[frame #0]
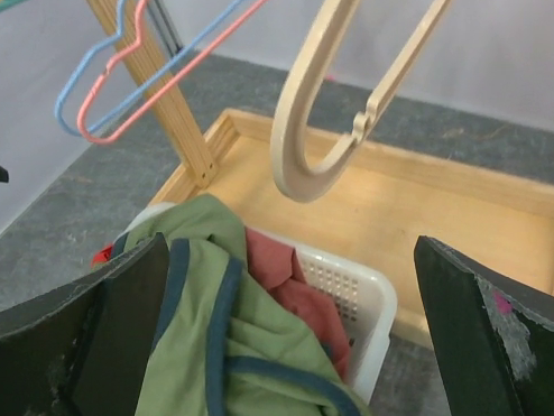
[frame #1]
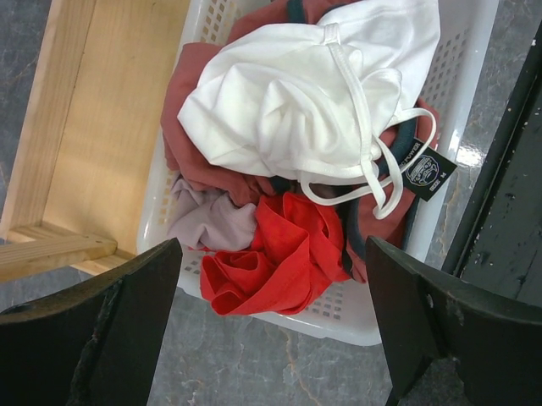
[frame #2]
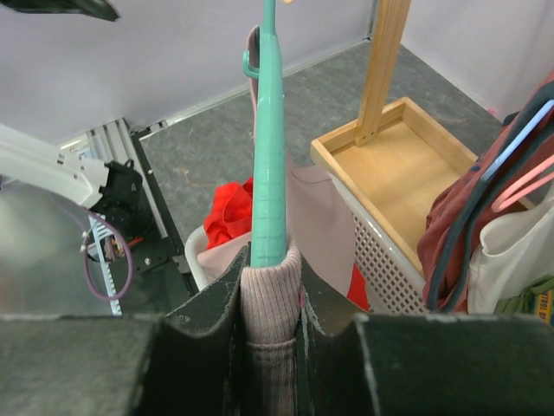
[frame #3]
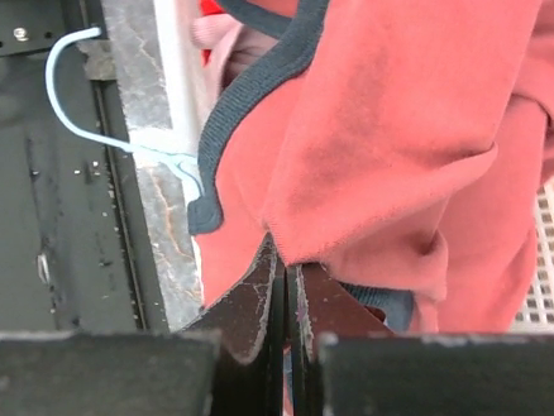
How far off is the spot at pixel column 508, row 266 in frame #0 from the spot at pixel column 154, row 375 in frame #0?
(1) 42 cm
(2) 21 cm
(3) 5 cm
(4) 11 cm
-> (1)
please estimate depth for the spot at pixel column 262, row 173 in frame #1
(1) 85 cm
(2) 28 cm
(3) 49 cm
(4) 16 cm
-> (2)
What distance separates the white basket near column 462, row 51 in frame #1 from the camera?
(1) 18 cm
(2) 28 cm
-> (2)
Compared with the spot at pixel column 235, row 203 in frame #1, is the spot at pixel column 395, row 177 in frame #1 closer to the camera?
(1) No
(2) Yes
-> (2)
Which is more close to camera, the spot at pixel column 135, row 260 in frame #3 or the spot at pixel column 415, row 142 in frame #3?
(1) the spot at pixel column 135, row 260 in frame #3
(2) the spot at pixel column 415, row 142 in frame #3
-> (2)
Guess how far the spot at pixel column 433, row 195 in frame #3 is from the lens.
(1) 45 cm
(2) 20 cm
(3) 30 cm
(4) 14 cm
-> (4)
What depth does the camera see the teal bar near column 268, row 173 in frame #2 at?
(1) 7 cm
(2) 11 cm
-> (2)
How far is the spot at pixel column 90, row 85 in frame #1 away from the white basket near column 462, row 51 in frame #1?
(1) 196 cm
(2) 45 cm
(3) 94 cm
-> (2)
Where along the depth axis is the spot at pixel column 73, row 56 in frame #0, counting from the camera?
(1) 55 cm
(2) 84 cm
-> (2)
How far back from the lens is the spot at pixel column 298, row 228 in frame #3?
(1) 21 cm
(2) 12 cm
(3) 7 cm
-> (2)
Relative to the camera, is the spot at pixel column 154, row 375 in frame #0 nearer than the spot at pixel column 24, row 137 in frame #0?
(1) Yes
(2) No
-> (1)
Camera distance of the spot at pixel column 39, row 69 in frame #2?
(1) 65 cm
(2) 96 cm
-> (1)
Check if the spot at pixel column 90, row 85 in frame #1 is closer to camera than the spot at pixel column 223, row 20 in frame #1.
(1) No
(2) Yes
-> (1)
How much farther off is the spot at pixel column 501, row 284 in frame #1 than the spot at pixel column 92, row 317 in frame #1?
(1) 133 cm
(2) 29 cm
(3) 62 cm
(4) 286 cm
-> (2)
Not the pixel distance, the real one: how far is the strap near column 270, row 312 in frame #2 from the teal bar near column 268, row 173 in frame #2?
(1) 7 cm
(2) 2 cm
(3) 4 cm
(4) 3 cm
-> (3)
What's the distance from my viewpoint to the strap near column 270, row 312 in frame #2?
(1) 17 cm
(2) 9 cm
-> (2)
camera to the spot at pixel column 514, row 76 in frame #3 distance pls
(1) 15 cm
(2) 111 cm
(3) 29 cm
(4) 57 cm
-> (1)
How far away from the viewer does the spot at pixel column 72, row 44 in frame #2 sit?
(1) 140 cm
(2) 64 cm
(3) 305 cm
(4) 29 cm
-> (2)
